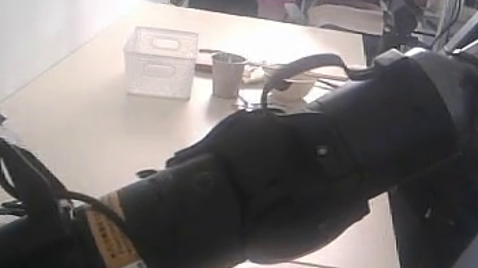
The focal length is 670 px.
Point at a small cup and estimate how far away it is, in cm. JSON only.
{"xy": [228, 75], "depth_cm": 127.7}
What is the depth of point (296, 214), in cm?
35.6
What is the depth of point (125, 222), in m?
0.34
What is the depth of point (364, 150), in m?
0.37
